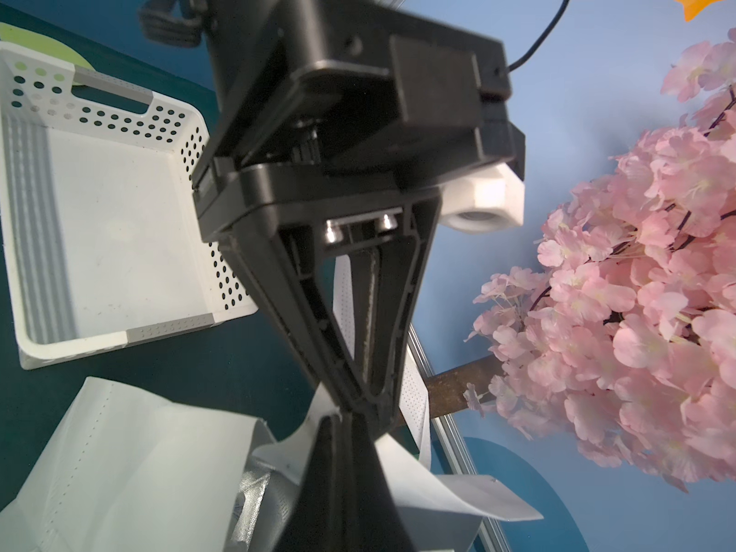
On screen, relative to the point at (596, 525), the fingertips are higher.
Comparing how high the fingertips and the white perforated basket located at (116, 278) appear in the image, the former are lower.
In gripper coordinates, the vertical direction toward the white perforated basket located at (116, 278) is down.
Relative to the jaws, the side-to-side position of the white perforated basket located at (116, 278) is 0.253m left.
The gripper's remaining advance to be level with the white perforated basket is 0.246m.
